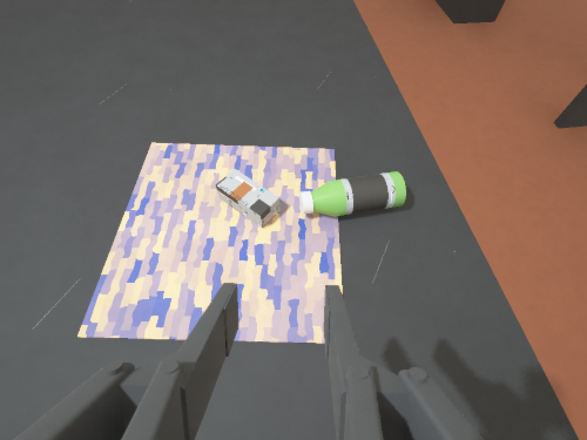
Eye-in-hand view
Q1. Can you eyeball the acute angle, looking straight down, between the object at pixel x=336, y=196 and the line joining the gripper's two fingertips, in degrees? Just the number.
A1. 13

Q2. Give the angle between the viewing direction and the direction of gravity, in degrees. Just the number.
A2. 33

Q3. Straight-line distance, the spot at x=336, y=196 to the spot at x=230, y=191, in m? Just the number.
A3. 0.14

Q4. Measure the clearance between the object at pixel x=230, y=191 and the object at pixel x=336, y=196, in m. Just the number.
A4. 0.03

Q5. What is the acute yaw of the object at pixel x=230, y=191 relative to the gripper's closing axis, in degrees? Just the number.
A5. 36

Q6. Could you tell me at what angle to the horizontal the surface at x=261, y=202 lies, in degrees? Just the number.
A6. 0

